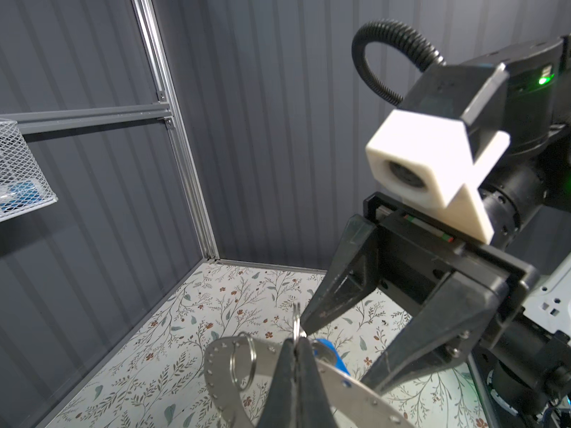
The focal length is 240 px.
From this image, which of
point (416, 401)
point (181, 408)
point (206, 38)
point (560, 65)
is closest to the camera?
point (560, 65)

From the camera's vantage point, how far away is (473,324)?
0.109 meters

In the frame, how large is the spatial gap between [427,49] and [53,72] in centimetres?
62.8

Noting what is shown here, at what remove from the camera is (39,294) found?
453mm

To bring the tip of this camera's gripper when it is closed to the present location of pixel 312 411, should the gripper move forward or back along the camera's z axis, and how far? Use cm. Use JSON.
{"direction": "back", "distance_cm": 3.2}

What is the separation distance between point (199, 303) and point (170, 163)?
0.384 meters

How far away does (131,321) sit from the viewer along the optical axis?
0.624 m

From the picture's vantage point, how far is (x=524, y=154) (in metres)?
0.145

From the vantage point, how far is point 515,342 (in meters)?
0.308

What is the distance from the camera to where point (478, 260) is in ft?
0.401

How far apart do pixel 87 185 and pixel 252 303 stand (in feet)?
1.437

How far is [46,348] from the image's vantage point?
1.525 feet

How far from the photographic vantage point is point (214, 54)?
1.995 ft

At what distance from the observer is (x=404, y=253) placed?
0.147 meters

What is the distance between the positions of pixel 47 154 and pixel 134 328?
0.406 m

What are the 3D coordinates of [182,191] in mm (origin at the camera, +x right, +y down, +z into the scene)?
(-321, -67, 769)

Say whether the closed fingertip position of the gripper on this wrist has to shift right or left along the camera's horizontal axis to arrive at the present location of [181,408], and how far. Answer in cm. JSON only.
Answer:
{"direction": "left", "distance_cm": 18.2}

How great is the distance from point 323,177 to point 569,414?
0.573 meters

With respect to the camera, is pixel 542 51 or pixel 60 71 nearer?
pixel 542 51

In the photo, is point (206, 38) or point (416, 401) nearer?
point (416, 401)

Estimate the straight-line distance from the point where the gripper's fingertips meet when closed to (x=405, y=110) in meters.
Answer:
0.101

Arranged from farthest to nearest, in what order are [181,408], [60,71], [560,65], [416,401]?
1. [60,71]
2. [181,408]
3. [416,401]
4. [560,65]

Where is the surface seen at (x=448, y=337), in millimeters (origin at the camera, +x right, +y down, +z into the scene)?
(76, 54, 110)

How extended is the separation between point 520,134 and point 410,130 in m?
0.107

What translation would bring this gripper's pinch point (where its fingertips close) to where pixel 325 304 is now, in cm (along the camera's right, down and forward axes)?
(2.3, 0.4, 6.0)

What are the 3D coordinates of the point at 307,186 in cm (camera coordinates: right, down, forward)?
(6.4, -7.2, 66.7)

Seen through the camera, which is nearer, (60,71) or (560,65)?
(560,65)
